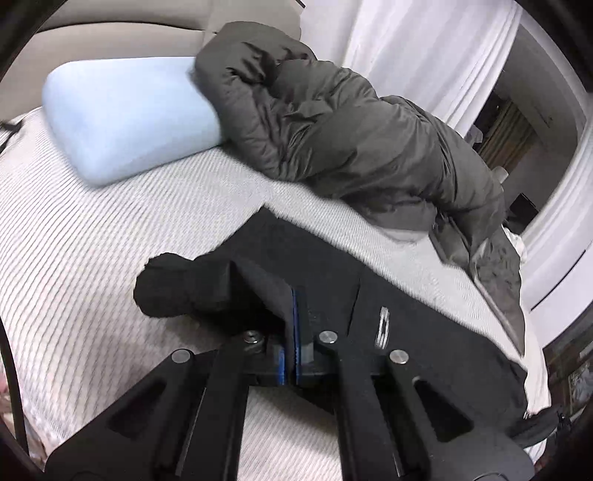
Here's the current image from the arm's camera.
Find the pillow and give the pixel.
(126, 118)
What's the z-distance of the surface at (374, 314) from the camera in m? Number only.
0.333
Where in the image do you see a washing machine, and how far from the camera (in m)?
Not in view
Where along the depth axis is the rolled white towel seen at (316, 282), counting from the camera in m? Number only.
Not in the image
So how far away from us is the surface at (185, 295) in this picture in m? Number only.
0.107
